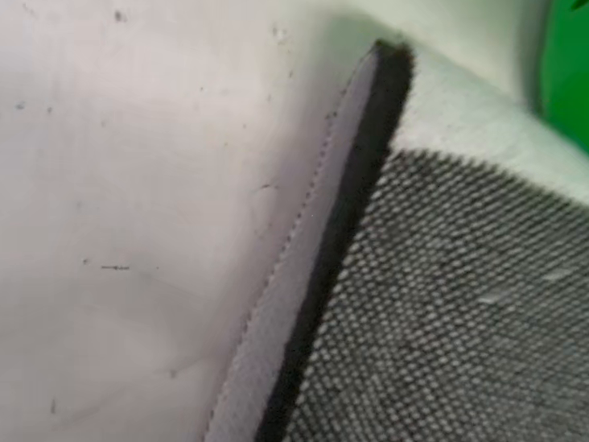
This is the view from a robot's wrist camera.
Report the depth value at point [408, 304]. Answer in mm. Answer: 121 millimetres.
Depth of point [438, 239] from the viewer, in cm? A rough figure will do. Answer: 12 centimetres.
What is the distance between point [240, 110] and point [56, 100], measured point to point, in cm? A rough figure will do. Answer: 4 centimetres.
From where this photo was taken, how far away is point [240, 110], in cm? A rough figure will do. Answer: 13 centimetres.
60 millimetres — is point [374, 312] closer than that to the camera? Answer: No.
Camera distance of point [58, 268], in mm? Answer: 106 millimetres.
